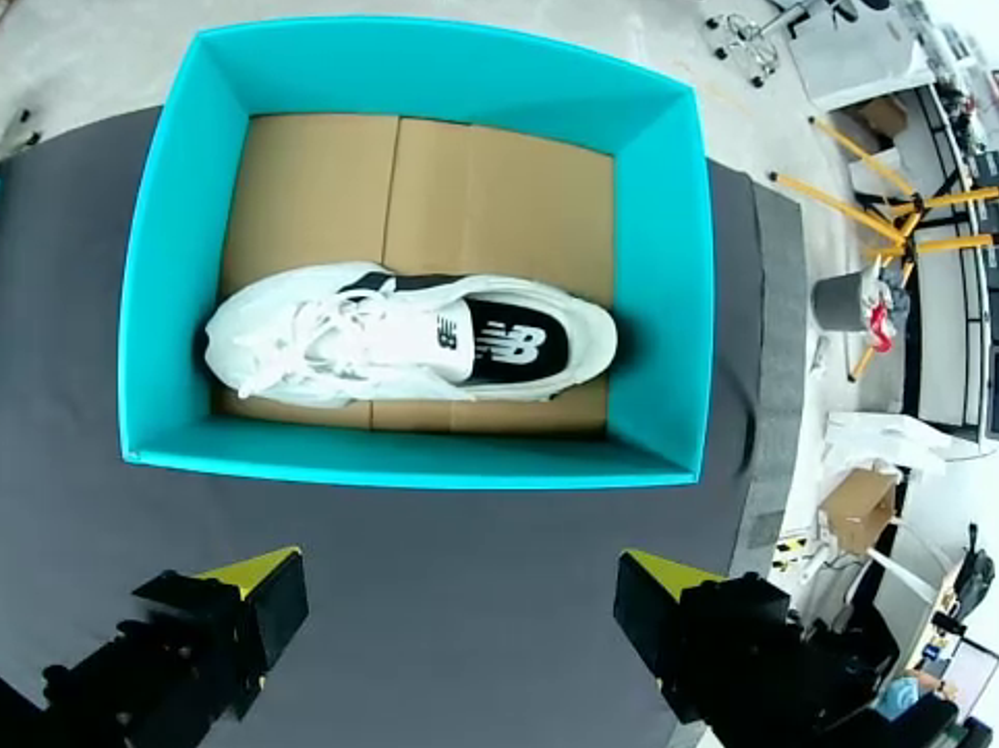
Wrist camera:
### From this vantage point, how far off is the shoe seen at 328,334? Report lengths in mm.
265 mm

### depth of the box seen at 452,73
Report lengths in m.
0.263 m

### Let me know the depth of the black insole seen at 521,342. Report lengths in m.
0.318 m

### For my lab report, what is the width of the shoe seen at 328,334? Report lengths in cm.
7.9 cm

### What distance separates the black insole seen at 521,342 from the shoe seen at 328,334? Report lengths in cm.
13.8 cm

